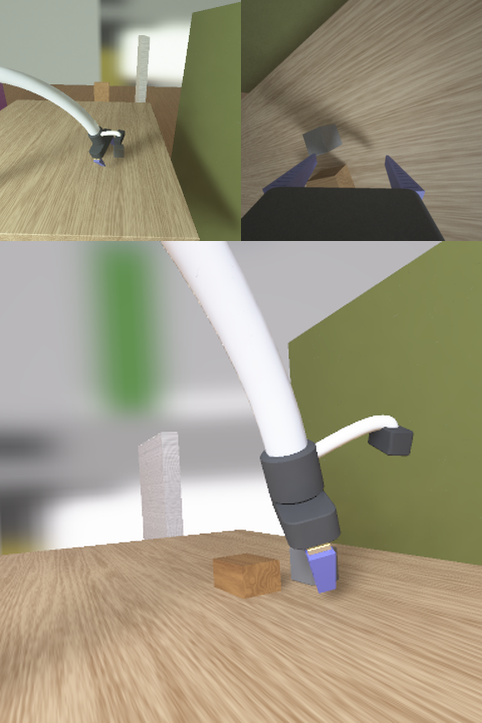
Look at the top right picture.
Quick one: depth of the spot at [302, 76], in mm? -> 201
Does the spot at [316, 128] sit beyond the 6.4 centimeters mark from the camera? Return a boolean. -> True
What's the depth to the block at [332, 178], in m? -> 0.142
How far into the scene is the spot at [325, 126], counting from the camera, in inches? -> 5.9
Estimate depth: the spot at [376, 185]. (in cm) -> 15.4
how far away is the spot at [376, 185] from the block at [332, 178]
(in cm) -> 7.5
